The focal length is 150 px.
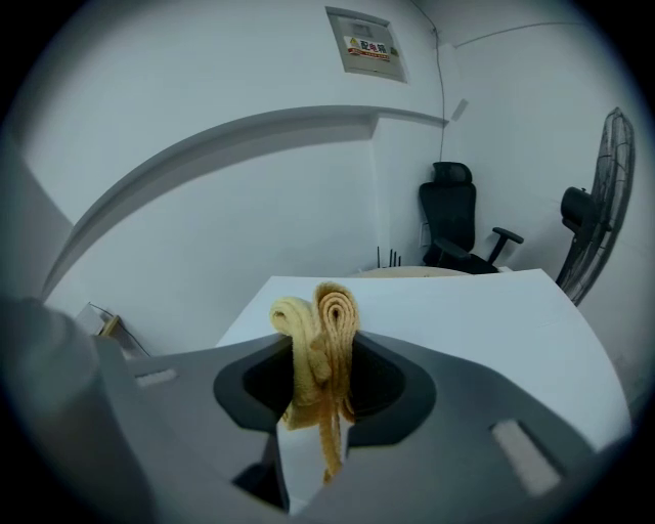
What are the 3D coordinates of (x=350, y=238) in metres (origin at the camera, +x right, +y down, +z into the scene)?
(0.164, -0.138, 1.092)

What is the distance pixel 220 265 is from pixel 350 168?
40.33 inches

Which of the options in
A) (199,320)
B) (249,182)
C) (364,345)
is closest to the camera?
(364,345)

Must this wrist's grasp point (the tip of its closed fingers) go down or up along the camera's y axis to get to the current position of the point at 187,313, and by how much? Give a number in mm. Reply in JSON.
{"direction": "down", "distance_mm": 376}

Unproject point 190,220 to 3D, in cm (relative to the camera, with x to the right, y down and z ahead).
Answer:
(-78.5, -21.8, 71.1)

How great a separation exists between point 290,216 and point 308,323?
0.89 m

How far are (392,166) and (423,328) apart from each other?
1.02 meters

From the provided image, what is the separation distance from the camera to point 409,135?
78.3 cm

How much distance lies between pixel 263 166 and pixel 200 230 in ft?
1.72

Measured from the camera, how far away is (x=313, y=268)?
1.10 metres

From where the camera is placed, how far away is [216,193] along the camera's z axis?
71.1 cm

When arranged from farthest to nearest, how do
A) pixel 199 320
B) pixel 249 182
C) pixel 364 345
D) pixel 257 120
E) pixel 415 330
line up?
pixel 199 320, pixel 249 182, pixel 257 120, pixel 415 330, pixel 364 345

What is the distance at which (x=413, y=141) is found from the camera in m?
0.81

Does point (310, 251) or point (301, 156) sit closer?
point (301, 156)

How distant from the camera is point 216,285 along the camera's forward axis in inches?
36.24

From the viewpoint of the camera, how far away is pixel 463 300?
0.472 ft

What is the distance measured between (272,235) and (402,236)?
3.022 feet

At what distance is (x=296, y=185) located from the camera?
0.83m

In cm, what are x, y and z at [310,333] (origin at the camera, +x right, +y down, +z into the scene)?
(-1.0, 4.3, 8.4)

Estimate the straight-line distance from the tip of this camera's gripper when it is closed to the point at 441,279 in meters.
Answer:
0.18

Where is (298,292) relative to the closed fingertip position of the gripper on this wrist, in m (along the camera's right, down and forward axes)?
(-0.035, -0.004, 0.114)

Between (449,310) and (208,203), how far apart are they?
3.431 feet

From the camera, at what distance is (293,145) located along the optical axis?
73.5 centimetres

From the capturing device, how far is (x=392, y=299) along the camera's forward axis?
17.4cm

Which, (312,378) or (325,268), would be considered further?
(325,268)

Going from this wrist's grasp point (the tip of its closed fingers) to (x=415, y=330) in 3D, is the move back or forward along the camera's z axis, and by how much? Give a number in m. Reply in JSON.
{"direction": "forward", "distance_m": 0.027}

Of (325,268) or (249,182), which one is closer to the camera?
(249,182)
